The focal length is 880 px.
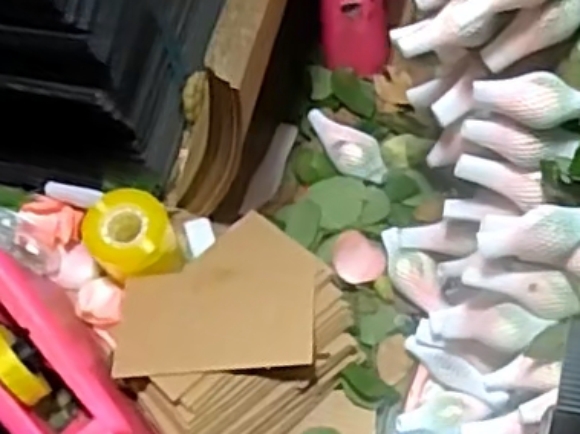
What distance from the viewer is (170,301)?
0.65 metres

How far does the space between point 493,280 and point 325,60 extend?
294mm

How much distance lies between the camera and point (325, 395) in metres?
0.62

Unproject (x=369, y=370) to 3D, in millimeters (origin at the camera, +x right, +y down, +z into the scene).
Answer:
(58, 113, 636)

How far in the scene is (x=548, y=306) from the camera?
537 millimetres

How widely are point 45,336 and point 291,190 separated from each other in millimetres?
224

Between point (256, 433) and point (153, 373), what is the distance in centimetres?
8.1

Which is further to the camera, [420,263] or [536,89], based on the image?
[420,263]

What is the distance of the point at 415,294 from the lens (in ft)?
2.13

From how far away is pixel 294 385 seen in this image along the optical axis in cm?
61.4

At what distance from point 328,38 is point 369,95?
0.06 m

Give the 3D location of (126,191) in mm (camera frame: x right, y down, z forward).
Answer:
(-119, -18, 680)

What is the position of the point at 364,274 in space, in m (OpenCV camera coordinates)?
(0.058, 0.044, 0.669)

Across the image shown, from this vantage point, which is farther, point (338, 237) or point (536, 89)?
point (338, 237)

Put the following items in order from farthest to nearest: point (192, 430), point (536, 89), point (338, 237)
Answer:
point (338, 237)
point (192, 430)
point (536, 89)

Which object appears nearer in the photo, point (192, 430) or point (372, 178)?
point (192, 430)

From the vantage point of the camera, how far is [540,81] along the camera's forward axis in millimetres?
522

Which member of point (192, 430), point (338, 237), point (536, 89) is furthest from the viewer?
point (338, 237)

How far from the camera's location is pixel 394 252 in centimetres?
66.1

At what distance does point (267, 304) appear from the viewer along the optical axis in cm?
62.4

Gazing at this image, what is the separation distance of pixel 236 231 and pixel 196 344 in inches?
3.80

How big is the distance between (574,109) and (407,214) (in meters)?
0.21

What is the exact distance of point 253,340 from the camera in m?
0.61
